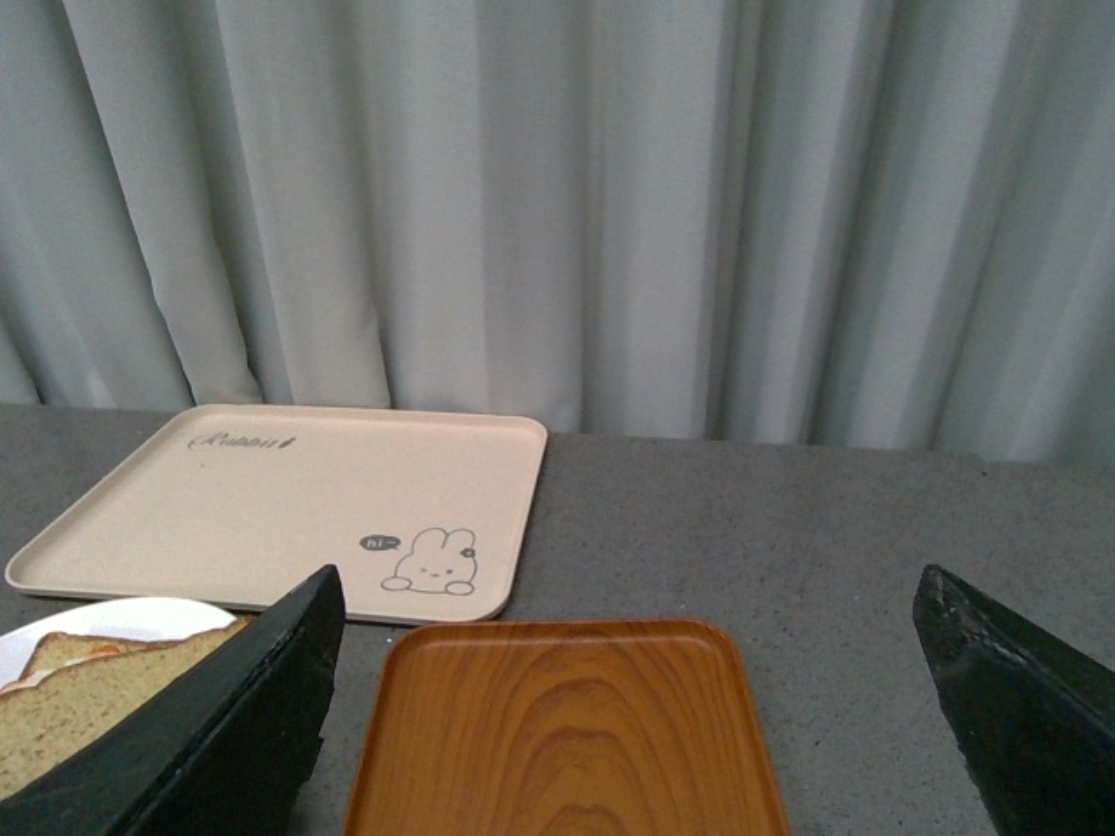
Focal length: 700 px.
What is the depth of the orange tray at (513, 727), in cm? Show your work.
Actual size ≈ 22.5 cm
Opposite edges: (370, 728), (758, 728)
Apparent size = 758 - 370 = 388 px
Depth = focal length × actual size / apparent size = 700 × 22.5 / 388 = 40.6 cm
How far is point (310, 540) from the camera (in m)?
0.555
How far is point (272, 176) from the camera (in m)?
0.566
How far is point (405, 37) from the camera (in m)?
0.523
